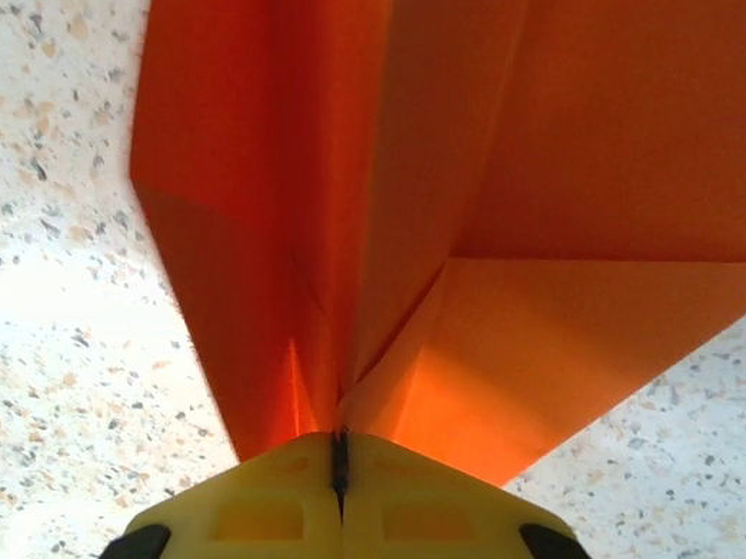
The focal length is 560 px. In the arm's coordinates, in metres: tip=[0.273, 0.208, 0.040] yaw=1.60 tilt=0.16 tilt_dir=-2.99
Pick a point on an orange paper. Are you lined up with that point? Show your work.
Orange paper: pixel (462, 160)
Where the gripper would land: (344, 425)
Offset right in the picture ≈ 0.023 m
Offset up in the picture ≈ 0.046 m
Picture right, in the arm's axes = (cos(yaw), sin(yaw)) = (cos(1.60), sin(1.60)) = (-0.029, 1.000)
Picture up, in the arm's axes = (-sin(yaw), cos(yaw)) = (-1.000, -0.029)
Move = offset right * picture right + offset up * picture up = 0.023 * (-0.029, 1.000) + 0.046 * (-1.000, -0.029) = (-0.047, 0.022) m
Target = tip + move = (0.273, 0.208) + (-0.047, 0.022) = (0.226, 0.230) m
Distance to move = sqrt((-0.047)^2 + 0.022^2) = 0.052 m
Lined up (within 0.02 m)? 0.052 >= 0.02, so no
